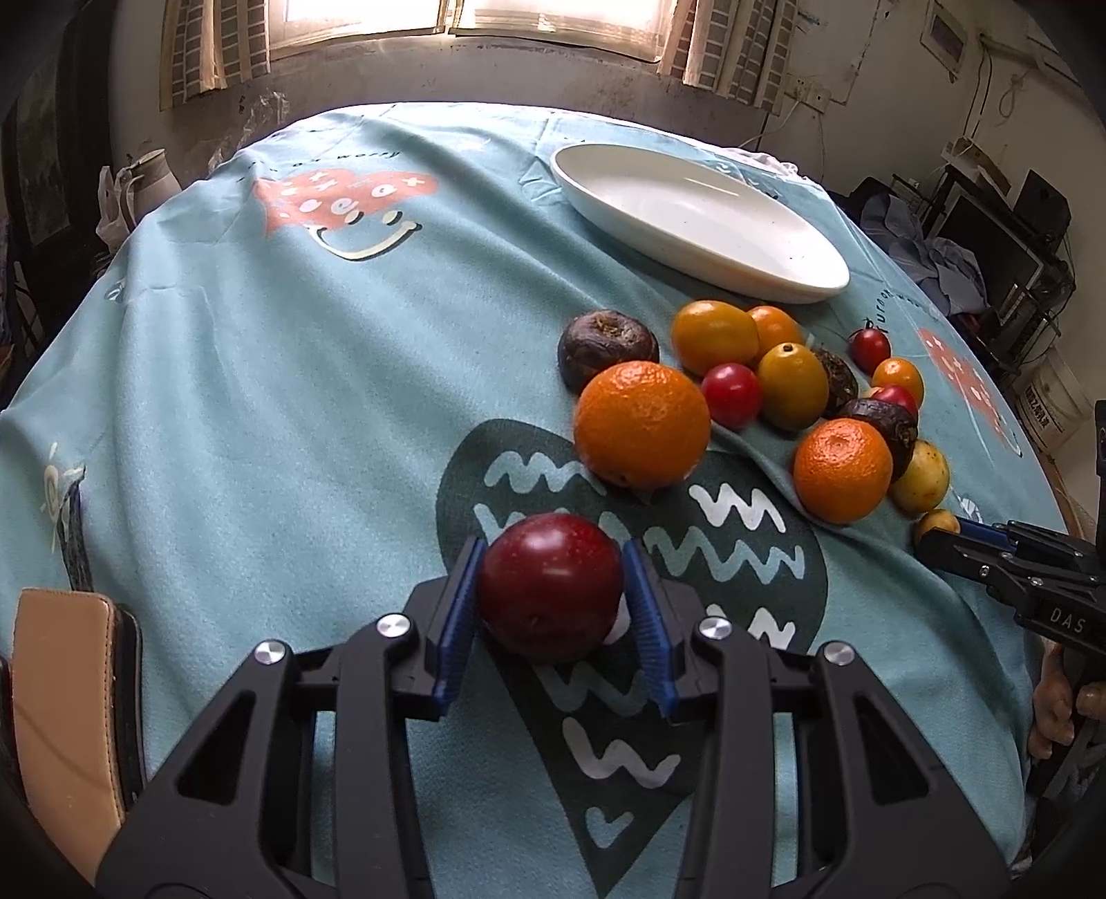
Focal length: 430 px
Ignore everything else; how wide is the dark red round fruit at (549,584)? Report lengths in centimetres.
3.7

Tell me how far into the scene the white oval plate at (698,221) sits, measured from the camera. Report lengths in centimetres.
31.2

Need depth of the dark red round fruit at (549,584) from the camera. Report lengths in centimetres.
9.5

